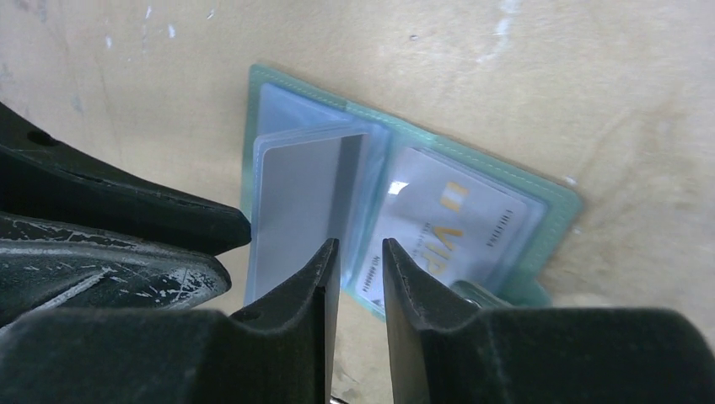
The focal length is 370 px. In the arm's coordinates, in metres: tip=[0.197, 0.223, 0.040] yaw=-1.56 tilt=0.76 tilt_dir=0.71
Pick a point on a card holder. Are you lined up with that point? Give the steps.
Card holder: at (356, 178)
Spot straight below the gripper: (395, 221)
Offset right in the image: about -0.017 m
Offset up in the image: about 0.020 m
Image right, in the arm's axes = (cos(yaw), sin(yaw)) = (cos(-1.56), sin(-1.56)) = (0.011, -1.000)
Image up, in the arm's axes = (-sin(yaw), cos(yaw)) = (1.000, 0.011)
Move = offset right * image right + offset up * image up = -0.017 * (0.011, -1.000) + 0.020 * (1.000, 0.011) = (0.020, 0.017) m
New position = tip + move = (0.197, 0.223) + (0.020, 0.017) = (0.217, 0.240) m
Length of the move = sqrt(0.020^2 + 0.017^2) = 0.026 m
Lined up (within 0.02 m)? 0.026 >= 0.02, so no
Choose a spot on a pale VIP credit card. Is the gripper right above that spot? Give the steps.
Pale VIP credit card: at (453, 219)
Spot straight below the gripper: (395, 221)
Offset right in the image: about 0.028 m
Offset up in the image: about 0.007 m
Image right, in the arm's axes = (cos(yaw), sin(yaw)) = (cos(-1.56), sin(-1.56)) = (0.011, -1.000)
Image up, in the arm's axes = (-sin(yaw), cos(yaw)) = (1.000, 0.011)
Move = offset right * image right + offset up * image up = 0.028 * (0.011, -1.000) + 0.007 * (1.000, 0.011) = (0.007, -0.028) m
New position = tip + move = (0.197, 0.223) + (0.007, -0.028) = (0.204, 0.195) m
Length of the move = sqrt(0.007^2 + (-0.028)^2) = 0.029 m
Lined up (within 0.02 m)? 0.029 >= 0.02, so no
